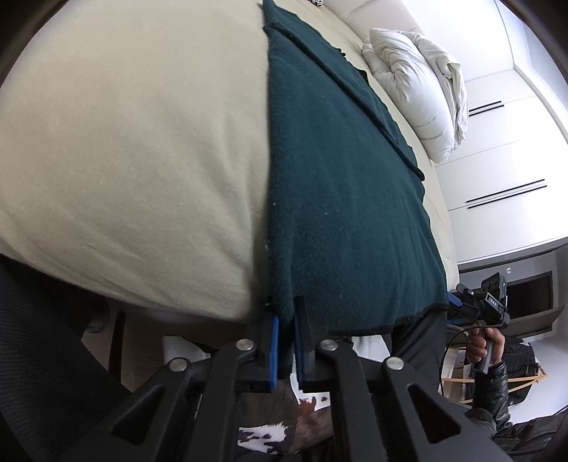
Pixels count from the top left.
Operator: depth check: pixel (286, 297) vs the fuzzy dark-green garment at (340, 199), which is farther
Robot: The fuzzy dark-green garment at (340, 199)
Operator: What depth would a depth sensor at the camera report for pixel (140, 134)? (Unit: millimetres)
Robot: About 66 mm
Operator: which of pixel (259, 259) and pixel (390, 390) does the camera see from farther away
Robot: Pixel (259, 259)
Operator: If I'm looking through this camera, how far away is pixel (256, 121)? (Unit: millimetres)
Robot: About 116 mm
Operator: How far back from the lens is pixel (249, 155)? (Unit: millimetres)
Robot: About 108 mm
